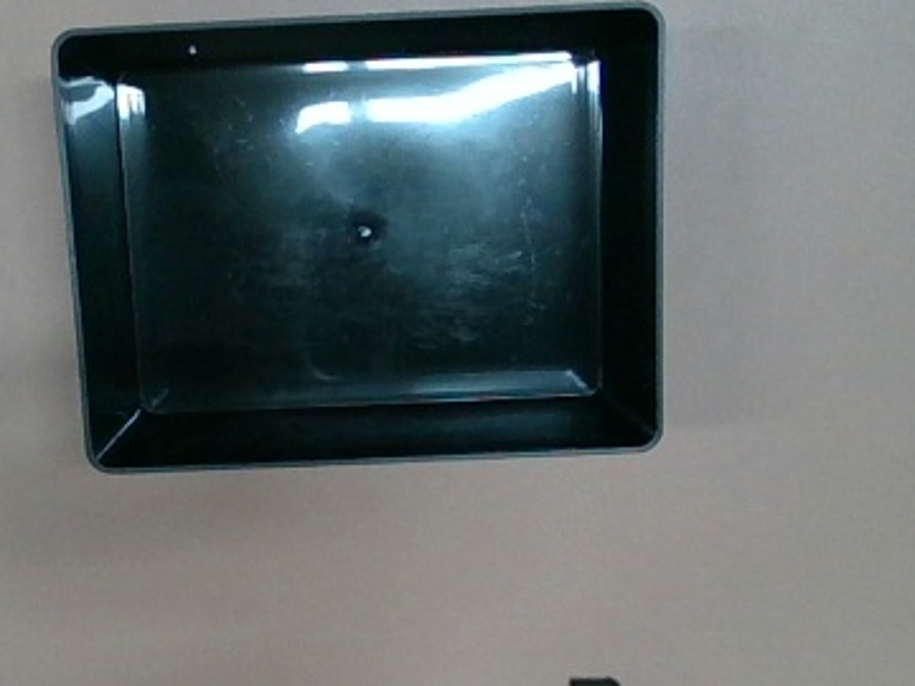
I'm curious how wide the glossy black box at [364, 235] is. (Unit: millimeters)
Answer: about 326 millimeters
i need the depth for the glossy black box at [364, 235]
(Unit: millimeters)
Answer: about 630 millimeters
